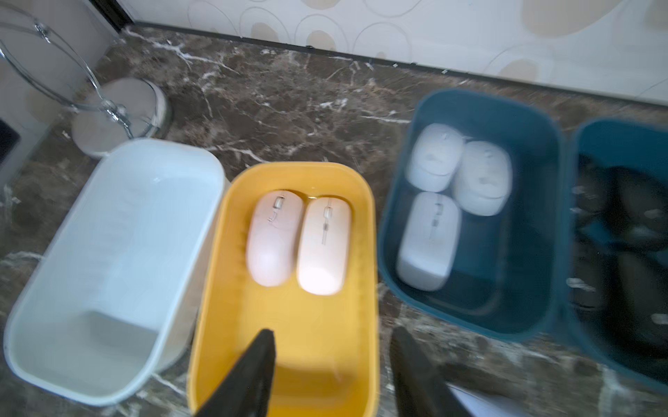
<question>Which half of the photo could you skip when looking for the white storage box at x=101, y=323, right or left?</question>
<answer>right</answer>
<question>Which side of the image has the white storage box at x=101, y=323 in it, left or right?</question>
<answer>left</answer>
